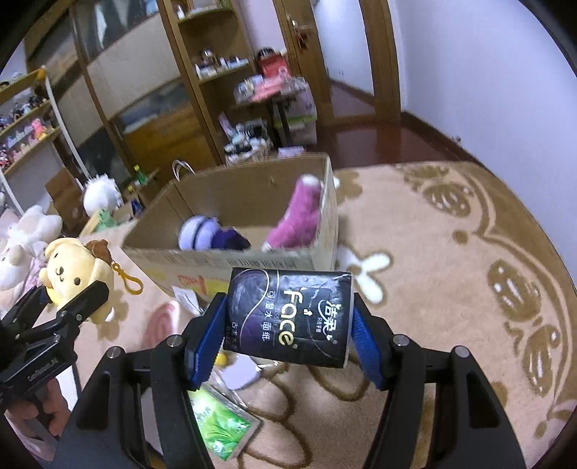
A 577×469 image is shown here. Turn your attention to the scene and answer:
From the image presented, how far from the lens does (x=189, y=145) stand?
1277mm

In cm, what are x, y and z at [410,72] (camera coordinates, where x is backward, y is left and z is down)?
(-124.1, -102.2, -138.4)

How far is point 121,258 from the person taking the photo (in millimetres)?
404

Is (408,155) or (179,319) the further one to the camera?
(408,155)

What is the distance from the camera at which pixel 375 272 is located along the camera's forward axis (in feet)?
0.795

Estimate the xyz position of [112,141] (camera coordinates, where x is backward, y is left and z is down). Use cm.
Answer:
(-108.1, 122.8, -68.5)

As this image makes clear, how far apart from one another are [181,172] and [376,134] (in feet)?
4.998

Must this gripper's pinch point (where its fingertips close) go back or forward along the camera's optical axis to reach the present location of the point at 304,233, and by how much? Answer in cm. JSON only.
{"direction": "forward", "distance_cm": 10.1}

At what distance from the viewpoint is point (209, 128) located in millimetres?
1150

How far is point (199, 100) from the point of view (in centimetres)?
101.6

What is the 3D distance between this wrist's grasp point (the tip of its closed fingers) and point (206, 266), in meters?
0.096

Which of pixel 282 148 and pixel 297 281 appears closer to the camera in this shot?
pixel 297 281

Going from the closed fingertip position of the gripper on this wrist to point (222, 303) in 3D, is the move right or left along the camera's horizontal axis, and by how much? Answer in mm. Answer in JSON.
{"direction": "left", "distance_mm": 33}

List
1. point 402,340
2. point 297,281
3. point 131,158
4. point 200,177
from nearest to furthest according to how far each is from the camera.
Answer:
point 402,340 → point 297,281 → point 200,177 → point 131,158

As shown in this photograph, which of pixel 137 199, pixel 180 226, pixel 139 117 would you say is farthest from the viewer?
pixel 139 117

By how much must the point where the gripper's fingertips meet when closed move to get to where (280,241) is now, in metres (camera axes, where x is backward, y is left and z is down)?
(-0.099, 0.009, -0.035)

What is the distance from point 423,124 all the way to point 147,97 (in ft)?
6.755

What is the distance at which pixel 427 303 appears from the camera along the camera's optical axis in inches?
7.68

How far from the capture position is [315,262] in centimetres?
15.9

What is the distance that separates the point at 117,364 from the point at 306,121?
1563 millimetres

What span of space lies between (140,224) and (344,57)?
248.7 cm

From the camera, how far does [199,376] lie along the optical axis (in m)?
0.064

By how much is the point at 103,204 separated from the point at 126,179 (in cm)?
74.1

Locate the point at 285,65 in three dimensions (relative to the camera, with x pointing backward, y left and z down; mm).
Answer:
(-1238, 19, -1246)

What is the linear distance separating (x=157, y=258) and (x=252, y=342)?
16.5cm

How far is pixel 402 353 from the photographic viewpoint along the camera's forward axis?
2.56 inches
